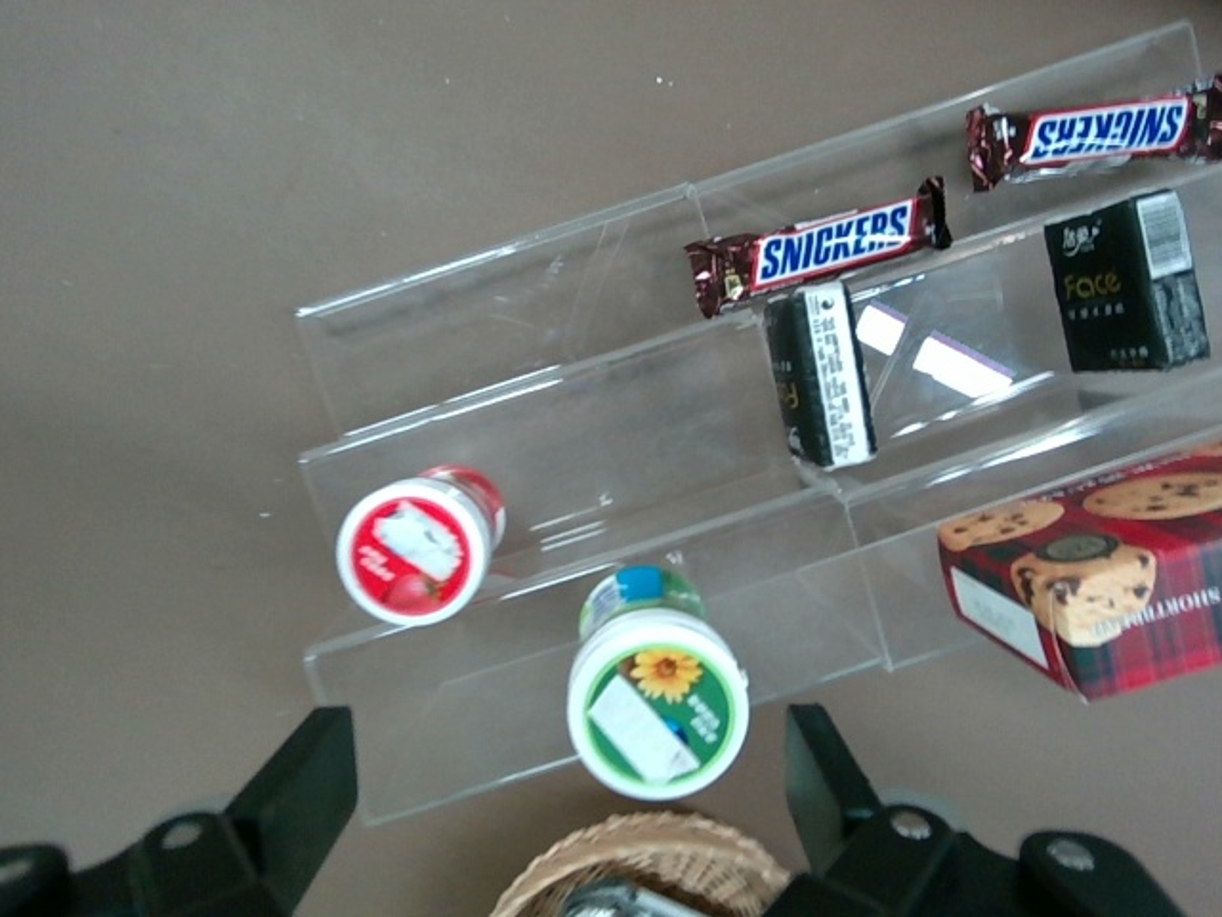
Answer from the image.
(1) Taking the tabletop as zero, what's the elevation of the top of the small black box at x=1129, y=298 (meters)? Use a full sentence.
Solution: Measured up from the tabletop, the highest point of the small black box at x=1129, y=298 is at 0.146 metres.
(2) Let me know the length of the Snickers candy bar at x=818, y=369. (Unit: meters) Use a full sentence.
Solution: The longest side of the Snickers candy bar at x=818, y=369 is approximately 0.075 metres.
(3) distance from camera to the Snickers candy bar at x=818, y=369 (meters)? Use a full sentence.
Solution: Seen from the camera, the Snickers candy bar at x=818, y=369 lies at a depth of 0.299 metres.
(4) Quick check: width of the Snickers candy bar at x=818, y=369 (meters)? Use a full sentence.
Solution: A gripper closing on the Snickers candy bar at x=818, y=369 needs an opening of about 0.038 metres.
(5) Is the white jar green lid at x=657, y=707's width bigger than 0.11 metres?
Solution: No.
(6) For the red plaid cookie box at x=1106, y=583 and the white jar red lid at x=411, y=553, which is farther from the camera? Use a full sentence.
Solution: In terms of distance to the camera, between the red plaid cookie box at x=1106, y=583 and the white jar red lid at x=411, y=553 the larger belongs to the white jar red lid.
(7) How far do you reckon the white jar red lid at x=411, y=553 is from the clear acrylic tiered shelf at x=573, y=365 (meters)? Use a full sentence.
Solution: Measured in 3D, the distance from the white jar red lid at x=411, y=553 to the clear acrylic tiered shelf at x=573, y=365 is 0.194 metres.
